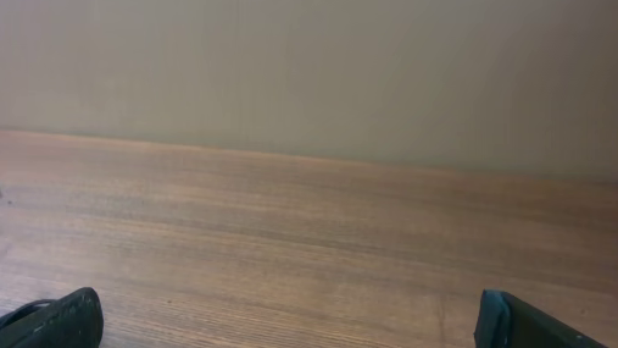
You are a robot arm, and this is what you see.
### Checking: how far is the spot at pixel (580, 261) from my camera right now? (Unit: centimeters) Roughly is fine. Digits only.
42

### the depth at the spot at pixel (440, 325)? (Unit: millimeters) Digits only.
336

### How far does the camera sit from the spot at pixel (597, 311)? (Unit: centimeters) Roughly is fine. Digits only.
35

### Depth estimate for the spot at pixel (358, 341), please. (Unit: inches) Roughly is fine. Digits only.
13

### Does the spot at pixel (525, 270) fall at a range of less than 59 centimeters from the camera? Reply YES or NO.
YES.

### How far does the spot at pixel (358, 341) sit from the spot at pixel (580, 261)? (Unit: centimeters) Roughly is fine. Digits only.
26

